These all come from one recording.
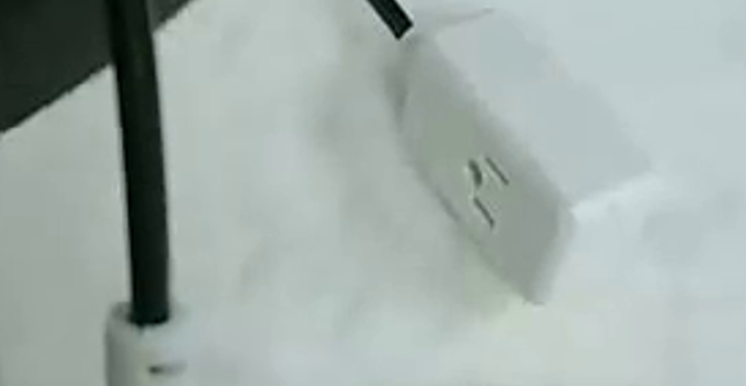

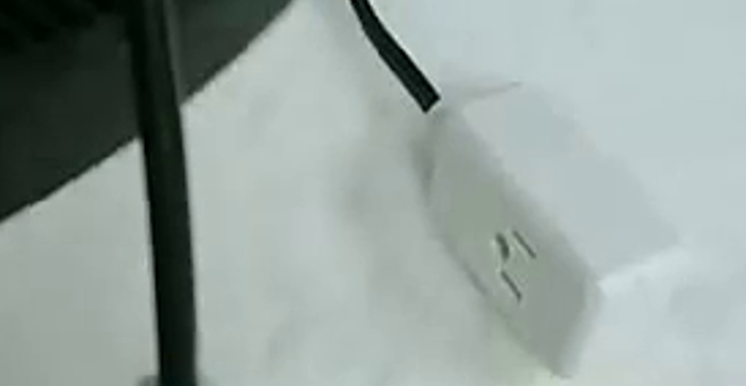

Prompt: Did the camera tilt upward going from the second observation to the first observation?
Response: no

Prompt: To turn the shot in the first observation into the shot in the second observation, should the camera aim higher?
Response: yes

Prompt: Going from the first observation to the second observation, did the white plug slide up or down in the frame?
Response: down

